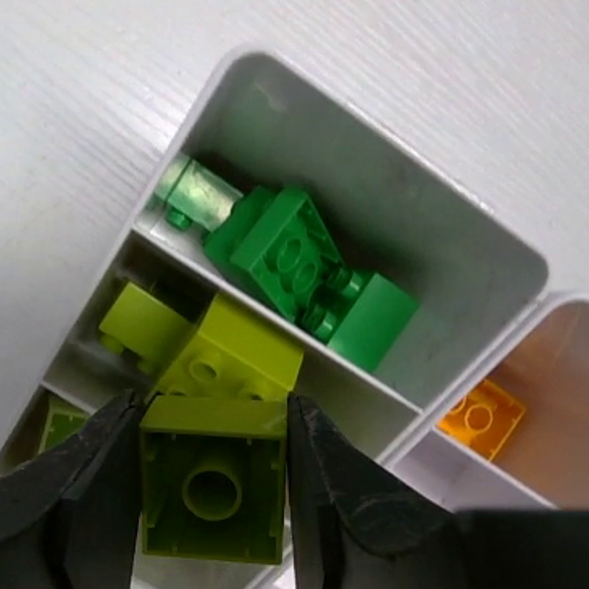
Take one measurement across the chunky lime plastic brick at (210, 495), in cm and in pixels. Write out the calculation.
Actual span ≈ 3.6 cm
Edges: (208, 559), (215, 400)
Span in pixels = √((215 − 208)² + (559 − 400)²) = 159 px
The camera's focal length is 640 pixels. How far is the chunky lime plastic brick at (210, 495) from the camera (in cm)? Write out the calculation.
Depth = focal length × actual span ÷ span in pixels = 640 × 3.6 ÷ 159 = 14.5 cm
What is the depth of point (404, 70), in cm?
28.0
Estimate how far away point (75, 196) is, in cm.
26.4
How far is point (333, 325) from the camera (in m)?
0.214
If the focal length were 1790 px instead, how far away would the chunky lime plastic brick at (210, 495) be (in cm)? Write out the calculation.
Depth = focal length × actual span ÷ span in pixels = 1790 × 3.6 ÷ 159 = 40.5 cm
